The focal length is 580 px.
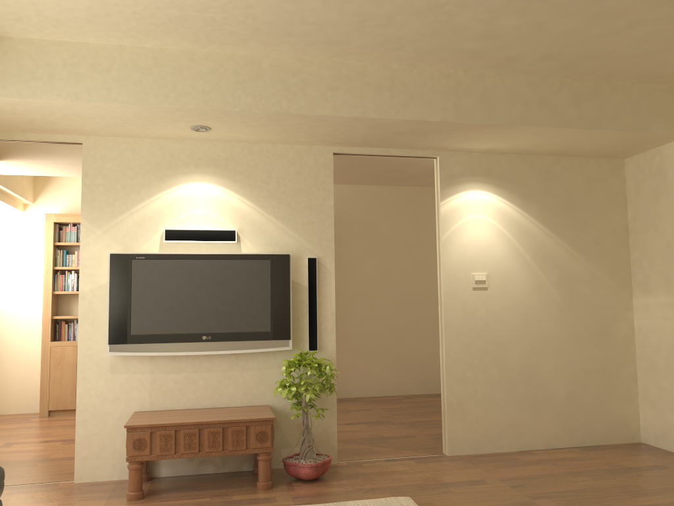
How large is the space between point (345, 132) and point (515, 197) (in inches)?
68.6

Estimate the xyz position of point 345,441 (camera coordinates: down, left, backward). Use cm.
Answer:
(176, -8, -545)

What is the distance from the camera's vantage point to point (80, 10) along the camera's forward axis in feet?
11.2

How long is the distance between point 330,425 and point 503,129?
8.86 ft

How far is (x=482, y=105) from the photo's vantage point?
4.37 metres

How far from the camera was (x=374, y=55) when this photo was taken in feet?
13.3

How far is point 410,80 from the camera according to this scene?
4262 millimetres

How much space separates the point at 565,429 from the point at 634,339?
3.53 ft

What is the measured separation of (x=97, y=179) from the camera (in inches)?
177

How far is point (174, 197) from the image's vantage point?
15.1 feet

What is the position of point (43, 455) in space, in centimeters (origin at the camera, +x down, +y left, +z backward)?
(177, 257, -510)

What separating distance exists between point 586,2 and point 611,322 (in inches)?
119

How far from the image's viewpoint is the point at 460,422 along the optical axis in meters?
4.93

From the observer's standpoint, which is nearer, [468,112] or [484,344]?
[468,112]

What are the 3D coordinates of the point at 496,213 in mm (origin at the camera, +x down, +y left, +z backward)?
(-347, -1414, -5170)

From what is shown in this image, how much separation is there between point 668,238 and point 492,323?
1648mm

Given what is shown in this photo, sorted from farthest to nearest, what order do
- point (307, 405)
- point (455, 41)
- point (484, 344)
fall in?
1. point (484, 344)
2. point (307, 405)
3. point (455, 41)

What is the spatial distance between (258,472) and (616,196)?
4007 millimetres

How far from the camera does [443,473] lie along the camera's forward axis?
173 inches

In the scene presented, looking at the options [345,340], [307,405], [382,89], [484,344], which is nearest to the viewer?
[382,89]

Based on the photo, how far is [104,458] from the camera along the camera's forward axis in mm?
4328

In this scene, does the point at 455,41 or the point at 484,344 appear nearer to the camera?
the point at 455,41

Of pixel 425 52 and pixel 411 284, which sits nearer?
pixel 425 52
